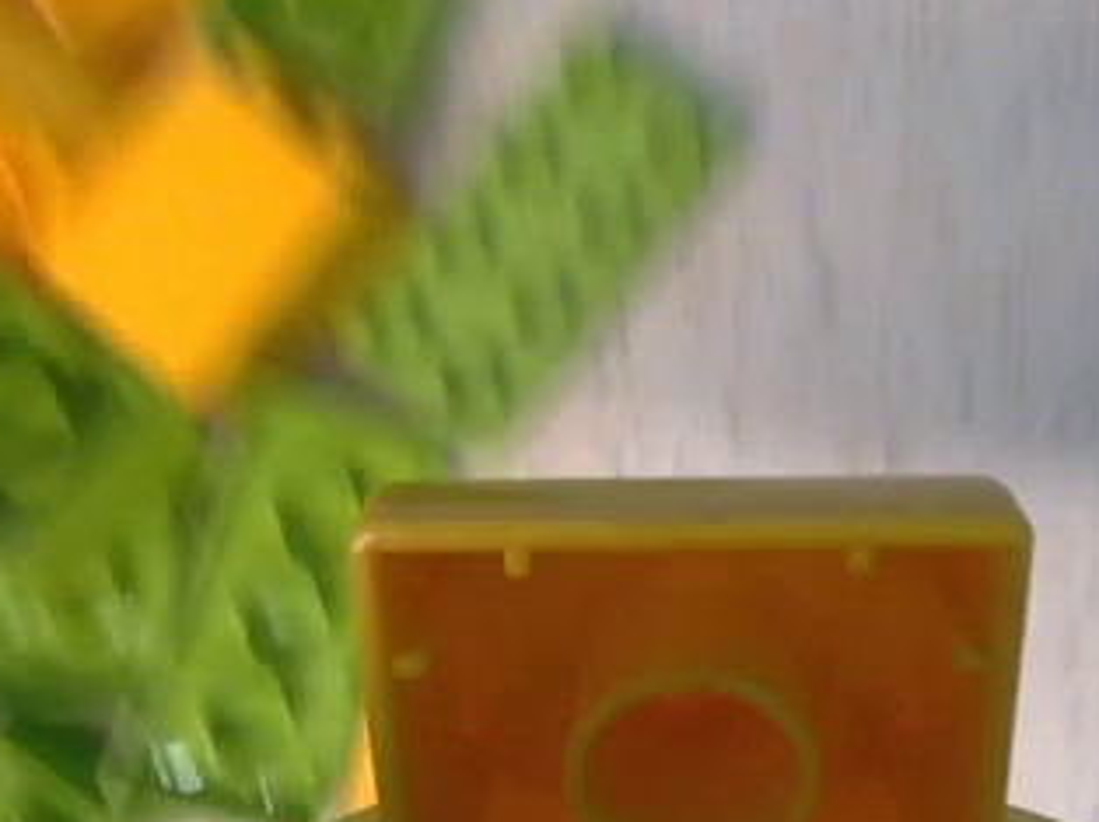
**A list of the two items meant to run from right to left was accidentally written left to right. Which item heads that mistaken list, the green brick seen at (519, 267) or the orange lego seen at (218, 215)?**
The orange lego

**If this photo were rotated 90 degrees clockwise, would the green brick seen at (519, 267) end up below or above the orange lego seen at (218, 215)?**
Below

